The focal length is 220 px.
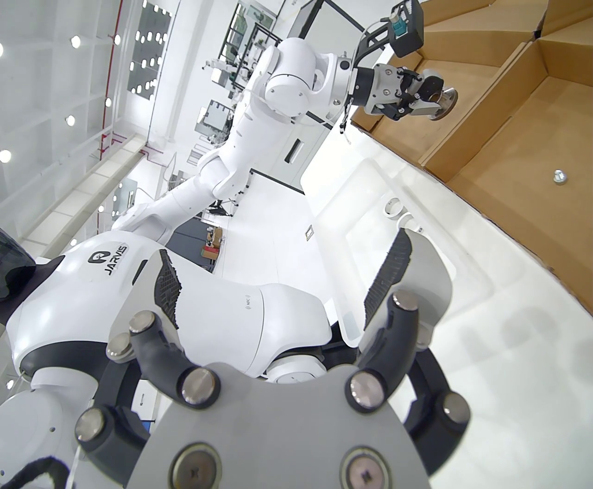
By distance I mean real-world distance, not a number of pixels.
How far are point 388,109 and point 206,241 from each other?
4805mm

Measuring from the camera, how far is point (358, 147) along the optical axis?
64.5 cm

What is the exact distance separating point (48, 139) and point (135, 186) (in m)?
1.855

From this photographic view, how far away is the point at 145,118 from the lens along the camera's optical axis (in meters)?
5.341

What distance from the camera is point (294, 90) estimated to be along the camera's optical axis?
33.8cm

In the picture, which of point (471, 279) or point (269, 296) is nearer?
point (471, 279)

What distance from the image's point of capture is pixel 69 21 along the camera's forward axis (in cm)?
324.9

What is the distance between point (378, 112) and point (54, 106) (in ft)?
19.338

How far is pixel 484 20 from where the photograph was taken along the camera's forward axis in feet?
1.069

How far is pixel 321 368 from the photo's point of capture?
1.598ft

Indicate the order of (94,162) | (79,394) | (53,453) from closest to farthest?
1. (53,453)
2. (79,394)
3. (94,162)

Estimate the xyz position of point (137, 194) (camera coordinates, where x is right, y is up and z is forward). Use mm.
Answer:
(-3704, 1088, 5619)

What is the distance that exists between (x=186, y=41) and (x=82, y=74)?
215.6cm

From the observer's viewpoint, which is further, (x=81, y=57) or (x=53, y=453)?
(x=81, y=57)

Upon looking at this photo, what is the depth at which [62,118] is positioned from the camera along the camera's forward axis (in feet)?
13.186

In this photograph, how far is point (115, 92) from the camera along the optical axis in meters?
4.857

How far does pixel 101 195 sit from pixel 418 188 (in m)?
6.289

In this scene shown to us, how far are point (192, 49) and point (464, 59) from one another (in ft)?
20.110

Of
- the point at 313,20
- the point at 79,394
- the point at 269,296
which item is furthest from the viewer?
the point at 313,20

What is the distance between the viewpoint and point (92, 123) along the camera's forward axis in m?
4.824

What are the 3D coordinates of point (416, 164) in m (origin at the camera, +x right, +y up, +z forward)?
(0.235, 0.128, 0.379)

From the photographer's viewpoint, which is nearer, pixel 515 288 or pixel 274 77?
pixel 515 288

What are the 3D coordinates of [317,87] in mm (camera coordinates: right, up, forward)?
(56, 246, 356)
